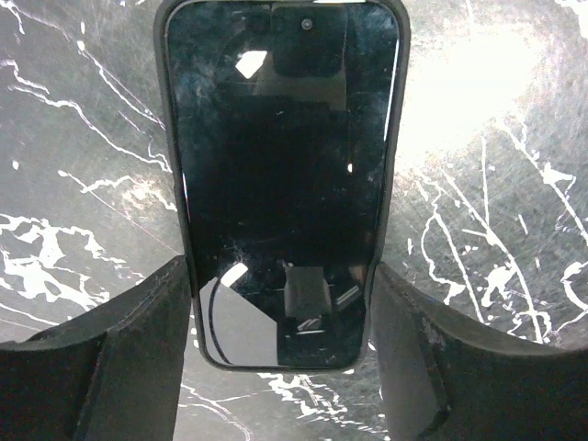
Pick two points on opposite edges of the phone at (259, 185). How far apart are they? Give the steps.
True size ~ 7.9 cm
Endpoints: (175, 185), (390, 185)
Size in pixels = 390 - 175 = 215 px
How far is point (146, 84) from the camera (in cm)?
12.1
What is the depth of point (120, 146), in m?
0.131
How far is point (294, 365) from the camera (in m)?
0.167
